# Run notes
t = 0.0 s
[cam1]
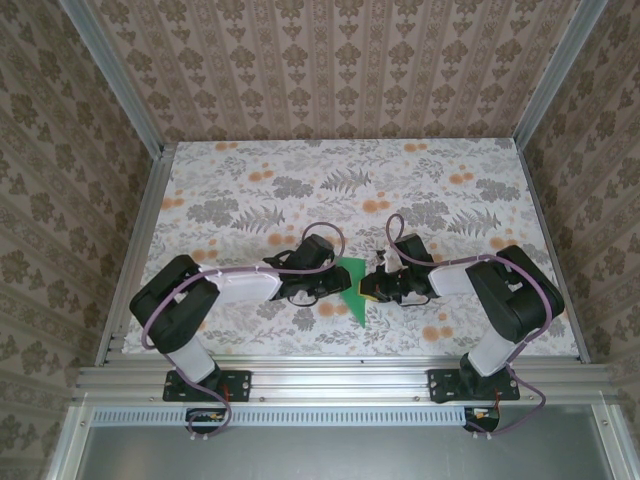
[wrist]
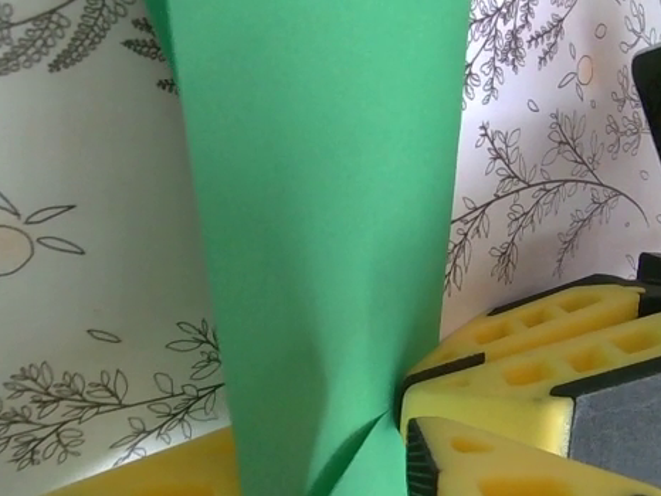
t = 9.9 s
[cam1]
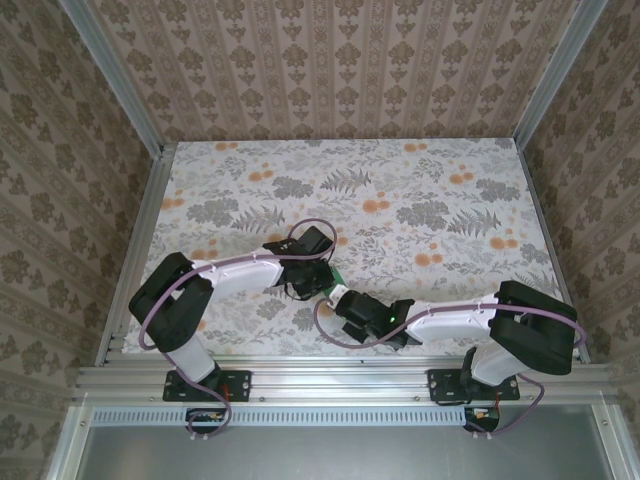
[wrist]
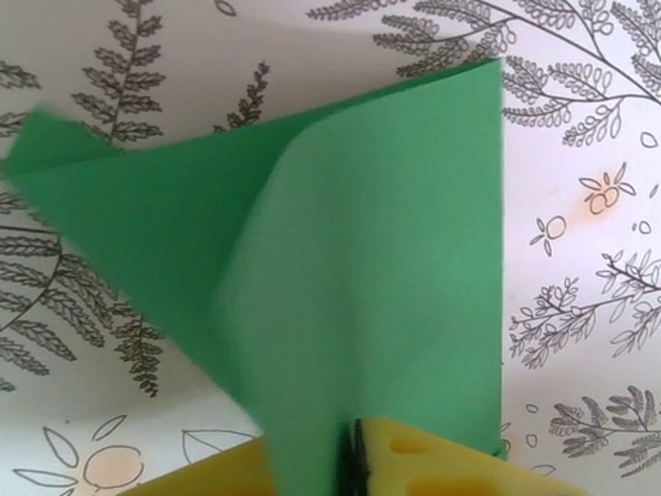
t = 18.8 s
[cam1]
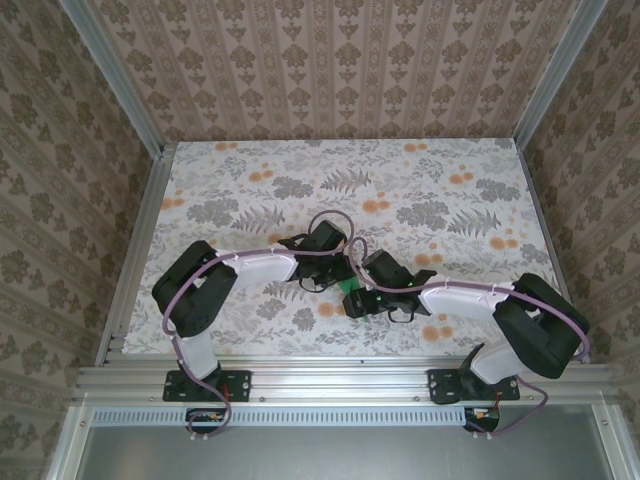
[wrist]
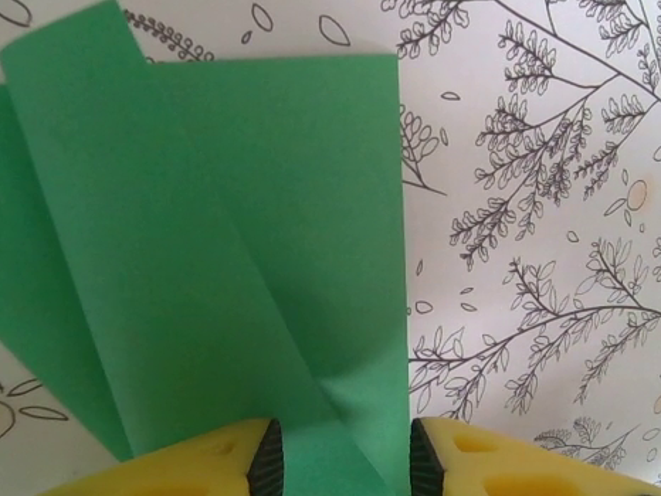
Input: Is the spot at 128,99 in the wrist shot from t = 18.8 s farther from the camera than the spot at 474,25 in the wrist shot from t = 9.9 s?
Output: no
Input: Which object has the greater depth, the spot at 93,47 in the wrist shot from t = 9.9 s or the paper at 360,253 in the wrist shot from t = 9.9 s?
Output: paper at 360,253 in the wrist shot from t = 9.9 s
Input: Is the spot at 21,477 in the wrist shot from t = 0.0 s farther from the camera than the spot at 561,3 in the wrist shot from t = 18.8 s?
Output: no
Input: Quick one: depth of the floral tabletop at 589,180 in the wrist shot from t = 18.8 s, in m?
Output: 0.14
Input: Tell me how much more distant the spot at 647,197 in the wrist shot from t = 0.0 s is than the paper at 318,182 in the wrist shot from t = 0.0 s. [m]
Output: 0.12
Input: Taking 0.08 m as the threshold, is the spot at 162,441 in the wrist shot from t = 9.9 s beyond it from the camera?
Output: yes
